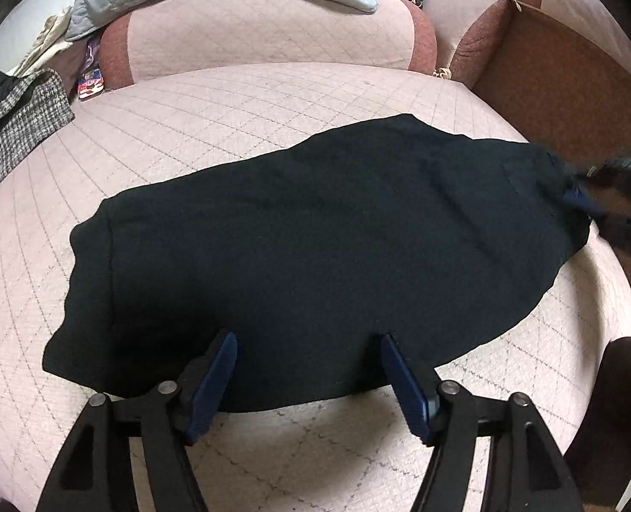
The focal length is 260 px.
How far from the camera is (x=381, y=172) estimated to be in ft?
0.612

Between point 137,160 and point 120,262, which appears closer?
point 120,262

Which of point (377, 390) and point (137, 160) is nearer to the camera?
point (377, 390)

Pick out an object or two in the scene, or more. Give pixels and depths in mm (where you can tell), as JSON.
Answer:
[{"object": "brown armrest", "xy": [567, 78]}, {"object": "pink quilted cushion", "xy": [225, 120], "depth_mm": 240}, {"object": "pink bolster", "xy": [268, 35]}]

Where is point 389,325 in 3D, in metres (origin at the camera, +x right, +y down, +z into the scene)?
(0.038, 0.035, 0.127)

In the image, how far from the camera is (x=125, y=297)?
0.111 metres

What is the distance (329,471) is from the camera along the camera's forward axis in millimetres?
89

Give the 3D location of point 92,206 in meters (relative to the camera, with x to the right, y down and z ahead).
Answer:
(-0.188, -0.044, 0.159)

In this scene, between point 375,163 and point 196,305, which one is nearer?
point 196,305

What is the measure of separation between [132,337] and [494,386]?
0.206 meters

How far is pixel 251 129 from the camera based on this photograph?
232 mm

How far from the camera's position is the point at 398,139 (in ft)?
0.702

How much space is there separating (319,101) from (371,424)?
1.066 feet

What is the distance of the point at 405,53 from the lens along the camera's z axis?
0.456 metres

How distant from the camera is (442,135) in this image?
0.237 meters

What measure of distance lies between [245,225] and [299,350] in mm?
76

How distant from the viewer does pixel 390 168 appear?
19.1 cm

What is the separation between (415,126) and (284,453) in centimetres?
28.7
